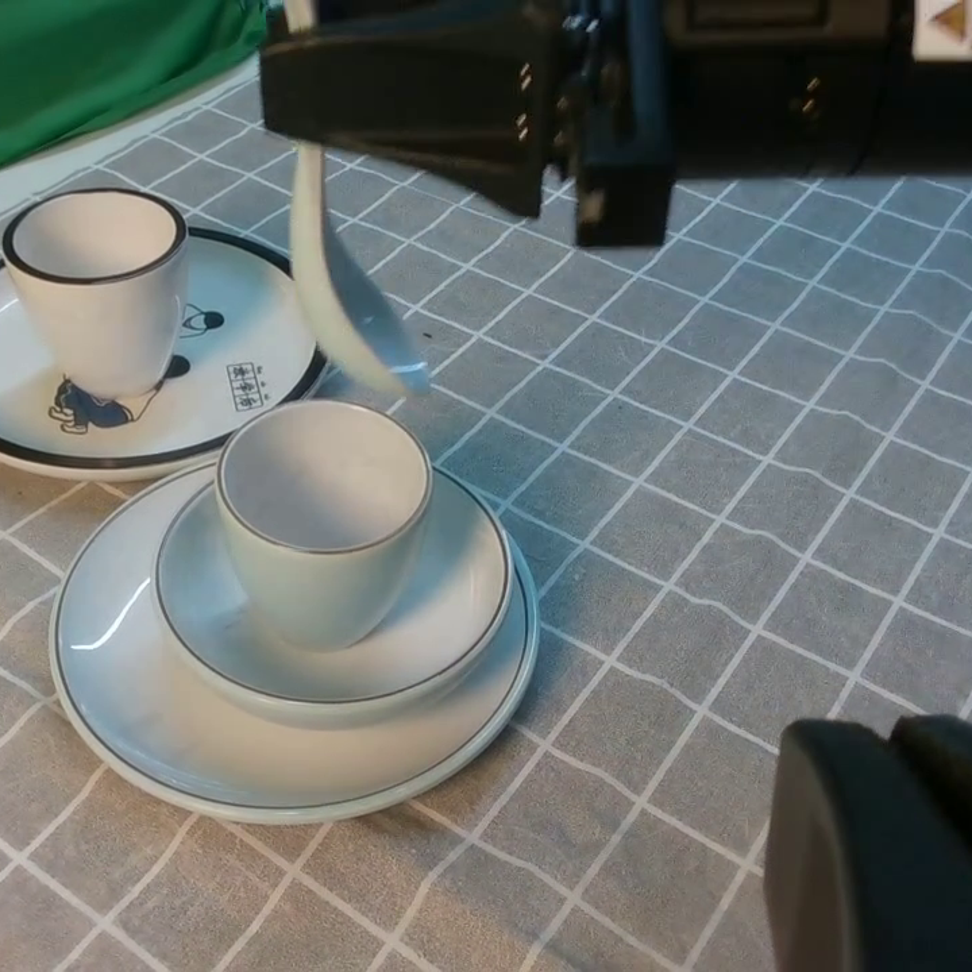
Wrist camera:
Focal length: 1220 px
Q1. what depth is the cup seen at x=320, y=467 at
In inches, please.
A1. roughly 17.1 in

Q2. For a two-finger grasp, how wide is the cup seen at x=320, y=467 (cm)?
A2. roughly 6.8 cm

